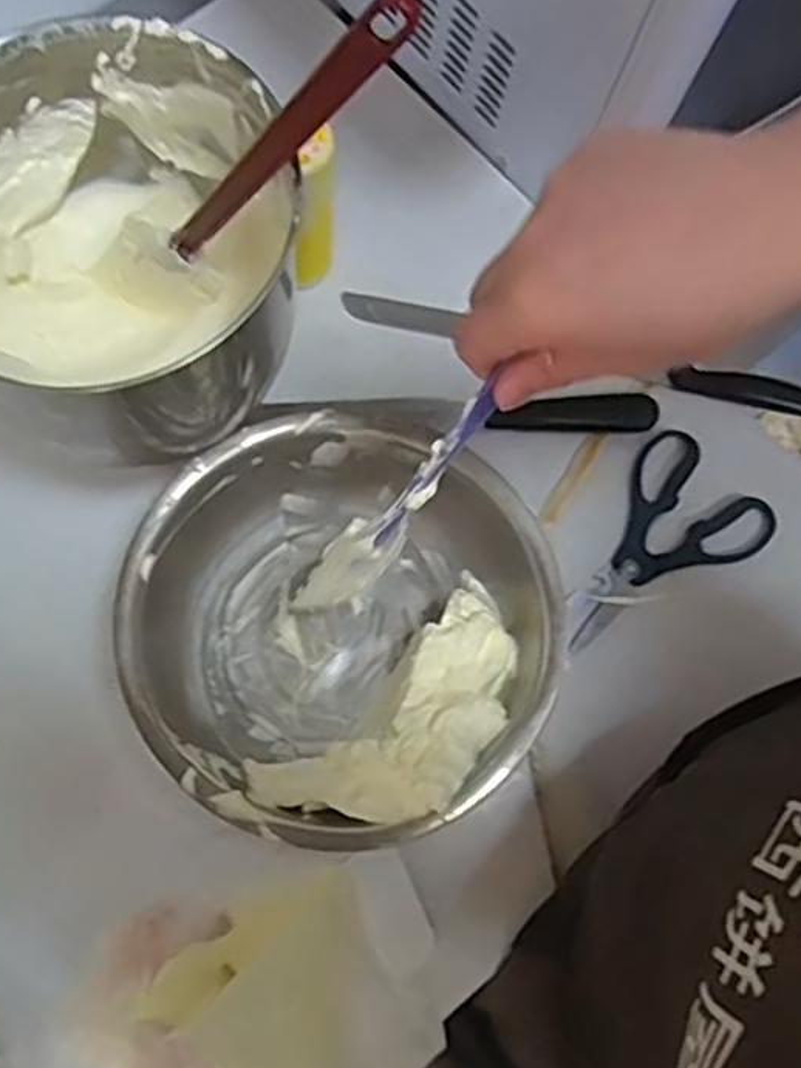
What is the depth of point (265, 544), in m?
0.537
